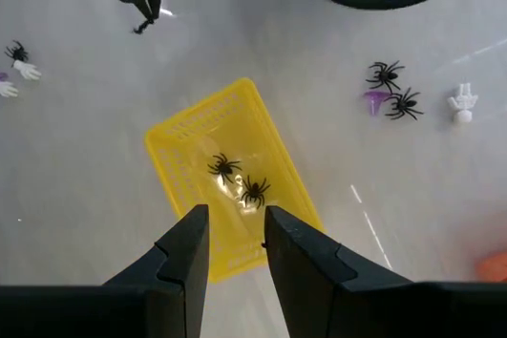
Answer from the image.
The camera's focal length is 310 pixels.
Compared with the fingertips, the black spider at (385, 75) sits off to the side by 15 cm to the right.
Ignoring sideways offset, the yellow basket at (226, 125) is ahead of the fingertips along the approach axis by 22 cm.
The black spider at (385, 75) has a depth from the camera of 29 cm.
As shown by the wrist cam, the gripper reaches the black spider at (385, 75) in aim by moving up.
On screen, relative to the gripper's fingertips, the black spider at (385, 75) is higher.
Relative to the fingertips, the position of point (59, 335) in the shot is lower.
